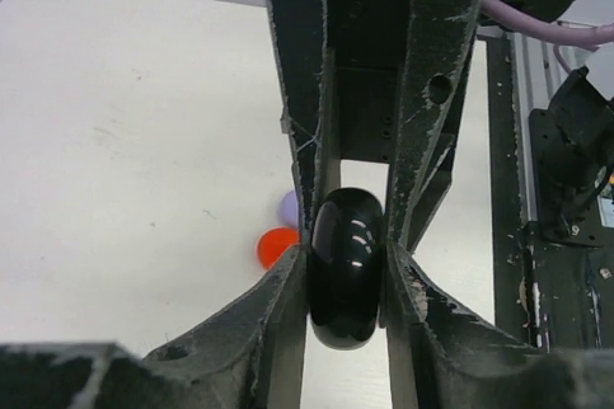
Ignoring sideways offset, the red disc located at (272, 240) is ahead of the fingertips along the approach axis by 20.0cm.
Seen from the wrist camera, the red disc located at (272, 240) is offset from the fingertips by 7.6cm left.
